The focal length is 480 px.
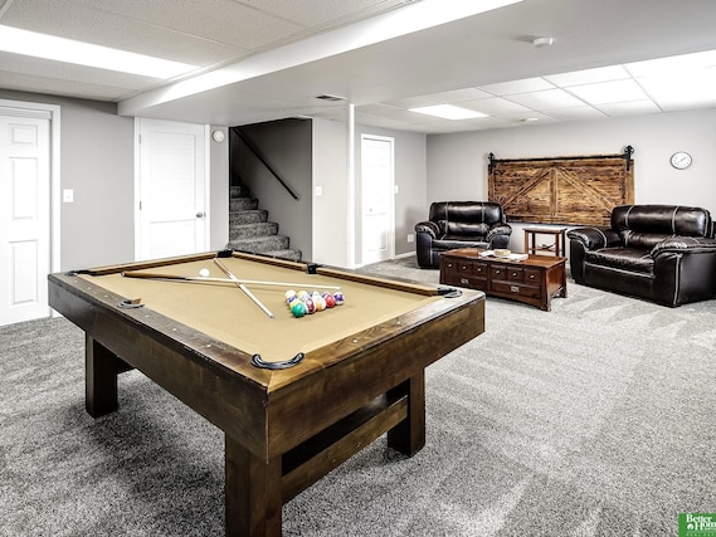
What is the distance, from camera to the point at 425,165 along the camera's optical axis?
8.61 metres

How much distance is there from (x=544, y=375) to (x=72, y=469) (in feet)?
8.72

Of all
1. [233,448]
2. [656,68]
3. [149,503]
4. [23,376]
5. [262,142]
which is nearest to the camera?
[233,448]

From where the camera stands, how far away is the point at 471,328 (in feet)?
6.40

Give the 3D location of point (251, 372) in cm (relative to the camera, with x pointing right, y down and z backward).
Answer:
(-27, 26, -119)

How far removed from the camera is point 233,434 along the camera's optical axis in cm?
123

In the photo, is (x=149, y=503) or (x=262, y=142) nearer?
(x=149, y=503)

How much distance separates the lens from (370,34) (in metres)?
2.65

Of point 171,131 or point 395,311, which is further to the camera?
point 171,131

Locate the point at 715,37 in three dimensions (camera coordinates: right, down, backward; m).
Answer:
(1.87, -1.21, -2.46)

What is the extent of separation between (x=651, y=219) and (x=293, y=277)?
5.11 metres

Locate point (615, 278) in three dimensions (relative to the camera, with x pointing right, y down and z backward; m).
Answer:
(2.92, 0.11, -5.33)

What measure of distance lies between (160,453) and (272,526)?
953 mm

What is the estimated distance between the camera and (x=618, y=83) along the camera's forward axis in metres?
4.62

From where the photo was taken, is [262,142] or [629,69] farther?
[262,142]

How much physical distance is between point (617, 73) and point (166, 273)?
13.6 feet

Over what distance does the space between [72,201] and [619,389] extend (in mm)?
4910

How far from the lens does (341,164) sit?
6685 millimetres

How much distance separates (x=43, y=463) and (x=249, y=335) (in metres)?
1.31

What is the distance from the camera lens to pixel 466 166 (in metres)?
8.10

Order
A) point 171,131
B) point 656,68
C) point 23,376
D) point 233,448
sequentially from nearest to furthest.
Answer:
point 233,448 → point 23,376 → point 656,68 → point 171,131

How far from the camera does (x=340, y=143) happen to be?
6.63m

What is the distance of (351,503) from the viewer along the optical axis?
1.84 meters
